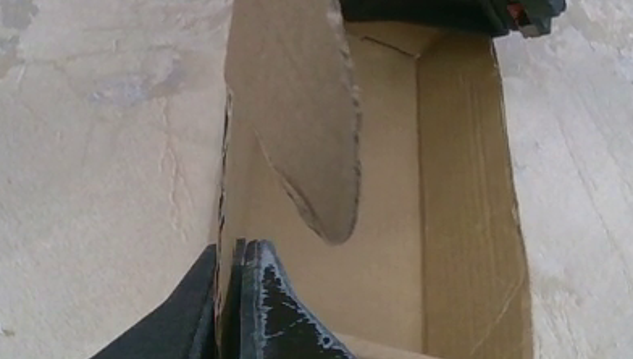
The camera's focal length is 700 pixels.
Give me the depth of the point at 427,102. Answer in millimeters. A rough figure will do. Digits only. 325
Give me the depth of the point at 483,38. Answer in millimeters. A rough figure will do. Digits only. 305
Give me the depth of the point at 368,118. Answer in millimeters. A rough figure will do. Digits only. 315
Give me the depth of the point at 593,256. Answer in millimeters. A rough figure will do. Digits only. 332
Give me the depth of the point at 511,217. Answer in millimeters. A rough figure will do. Digits only. 270
Give me the depth of the point at 104,5. Answer in millimeters. A rough figure will do. Digits only. 294
